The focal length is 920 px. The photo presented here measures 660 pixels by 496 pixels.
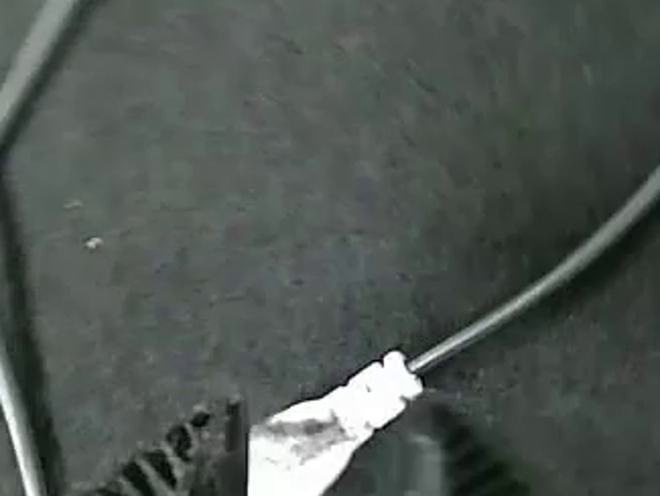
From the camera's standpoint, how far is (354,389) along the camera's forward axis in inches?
6.16

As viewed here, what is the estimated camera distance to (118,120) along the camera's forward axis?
0.561 feet

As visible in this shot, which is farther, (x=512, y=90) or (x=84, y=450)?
(x=84, y=450)

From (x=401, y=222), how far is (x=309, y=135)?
0.02 meters

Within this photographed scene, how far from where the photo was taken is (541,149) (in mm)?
145

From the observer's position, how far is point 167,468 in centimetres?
11.6

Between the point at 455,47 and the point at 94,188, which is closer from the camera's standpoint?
the point at 455,47

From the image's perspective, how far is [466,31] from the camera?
0.487 feet

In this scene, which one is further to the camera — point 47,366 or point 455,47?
point 47,366

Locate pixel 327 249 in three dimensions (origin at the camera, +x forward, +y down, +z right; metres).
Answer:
(0.158, 0.000, 0.000)

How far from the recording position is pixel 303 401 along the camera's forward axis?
0.529 feet

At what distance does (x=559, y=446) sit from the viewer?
5.76 inches

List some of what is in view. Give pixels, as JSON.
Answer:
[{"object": "loose white two-prong plug", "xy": [305, 452]}]

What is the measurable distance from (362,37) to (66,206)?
66mm

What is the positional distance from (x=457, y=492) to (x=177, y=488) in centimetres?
3.4

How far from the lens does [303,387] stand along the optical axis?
0.529 feet

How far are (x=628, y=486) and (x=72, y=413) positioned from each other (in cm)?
10.4

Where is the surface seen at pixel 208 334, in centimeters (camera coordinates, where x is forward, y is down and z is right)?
(16.7, 1.6, -2.2)
